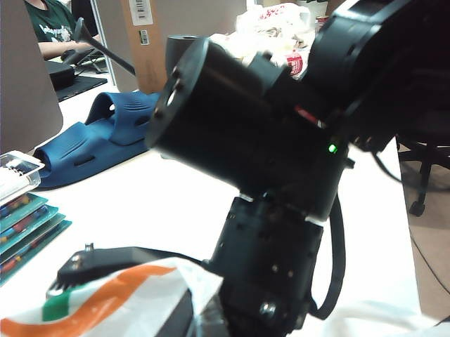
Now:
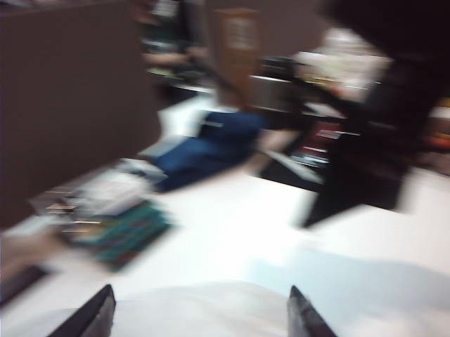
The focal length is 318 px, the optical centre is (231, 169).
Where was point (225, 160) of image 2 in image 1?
[124, 145]
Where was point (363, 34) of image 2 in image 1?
moved
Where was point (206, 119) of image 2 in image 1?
[97, 101]
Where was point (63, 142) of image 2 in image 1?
out of view
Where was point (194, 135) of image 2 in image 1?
[86, 120]
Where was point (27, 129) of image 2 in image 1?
out of view
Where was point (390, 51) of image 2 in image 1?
moved
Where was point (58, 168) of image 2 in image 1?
out of view
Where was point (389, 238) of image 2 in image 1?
hidden
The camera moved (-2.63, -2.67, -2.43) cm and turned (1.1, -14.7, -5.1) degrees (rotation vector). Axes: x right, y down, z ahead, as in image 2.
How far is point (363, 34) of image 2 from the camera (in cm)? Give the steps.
Match in image 1: it moved, so can't triangulate
Depth by eye ≈ 23.7 cm
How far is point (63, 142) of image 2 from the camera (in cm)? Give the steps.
Match in image 1: out of view, so can't triangulate
Depth by eye ≈ 58.9 cm
